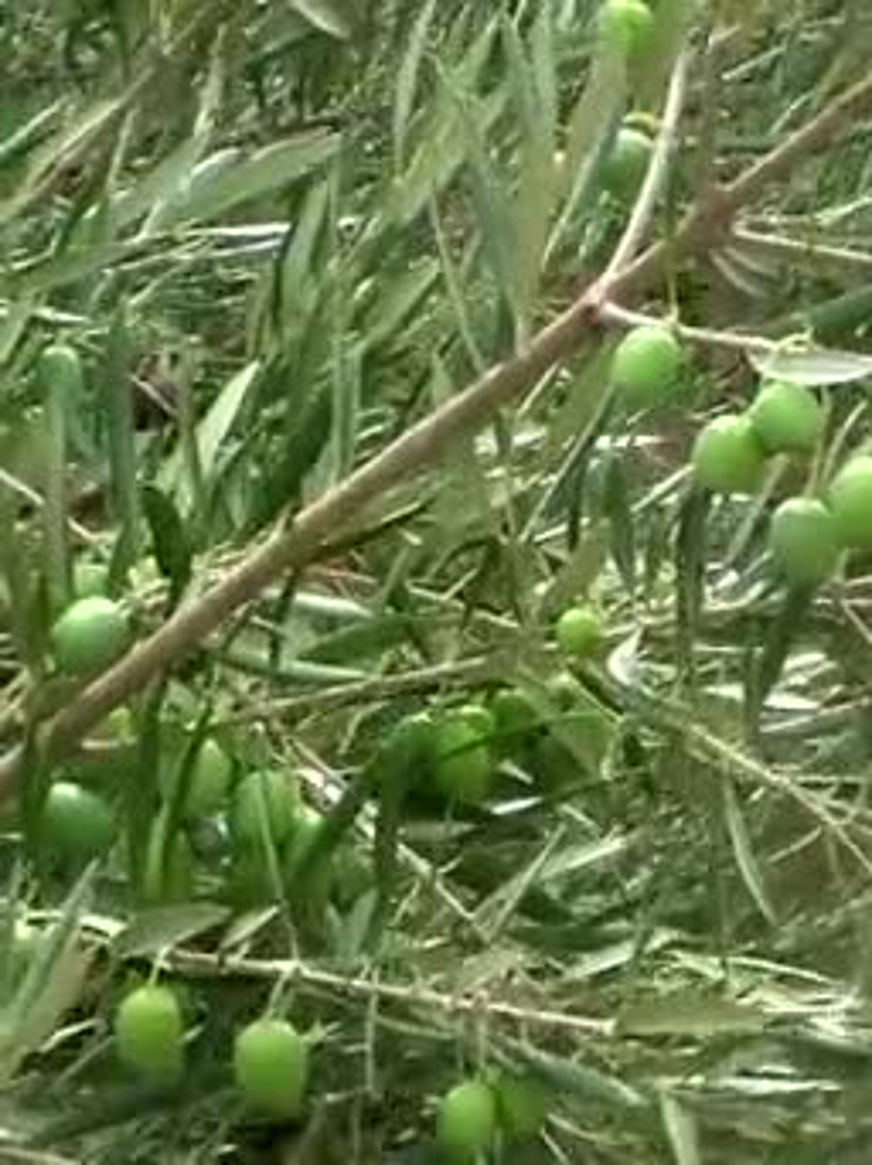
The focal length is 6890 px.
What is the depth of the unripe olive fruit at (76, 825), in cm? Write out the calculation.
Endpoints: (76, 783), (76, 860)
Real size ~ 2.0 cm
Size in pixels = 860 - 783 = 77 px
Depth = focal length * real size / size in pixels = 6890 * 2.0 / 77 = 179.0 cm
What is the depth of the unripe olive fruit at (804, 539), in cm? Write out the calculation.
Endpoints: (804, 496), (804, 582)
Real size ~ 2.1 cm
Size in pixels = 582 - 496 = 86 px
Depth = focal length * real size / size in pixels = 6890 * 2.1 / 86 = 168.2 cm
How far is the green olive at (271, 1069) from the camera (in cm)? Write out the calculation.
Endpoints: (272, 1018), (272, 1119)
Real size ~ 2.6 cm
Size in pixels = 1119 - 1018 = 101 px
Depth = focal length * real size / size in pixels = 6890 * 2.6 / 101 = 177.4 cm
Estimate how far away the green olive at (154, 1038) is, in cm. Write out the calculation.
Endpoints: (149, 983), (149, 1081)
Real size ~ 2.6 cm
Size in pixels = 1081 - 983 = 98 px
Depth = focal length * real size / size in pixels = 6890 * 2.6 / 98 = 182.8 cm
